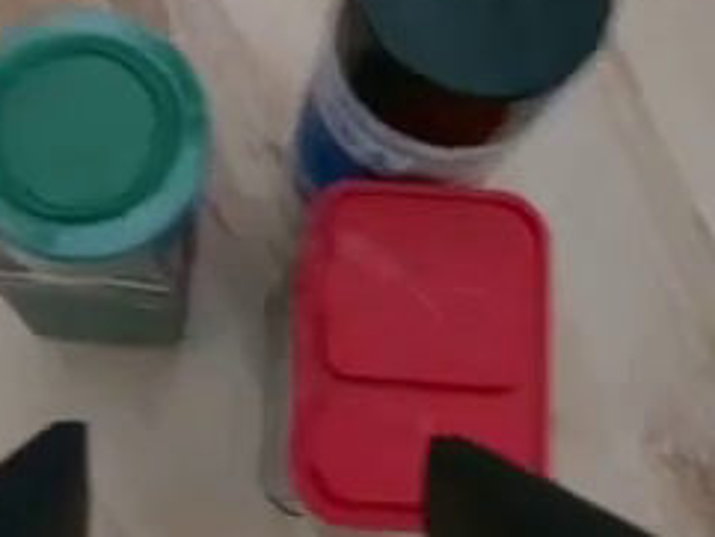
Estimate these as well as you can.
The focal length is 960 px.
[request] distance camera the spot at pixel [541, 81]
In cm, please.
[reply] ~16.8 cm
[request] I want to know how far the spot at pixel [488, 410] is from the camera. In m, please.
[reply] ~0.184 m
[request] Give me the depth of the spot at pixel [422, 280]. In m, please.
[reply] ~0.187 m
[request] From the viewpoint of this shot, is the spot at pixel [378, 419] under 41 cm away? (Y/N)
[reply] Y
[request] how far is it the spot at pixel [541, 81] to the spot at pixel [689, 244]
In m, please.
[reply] ~0.139 m
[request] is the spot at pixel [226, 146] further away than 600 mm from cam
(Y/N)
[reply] N
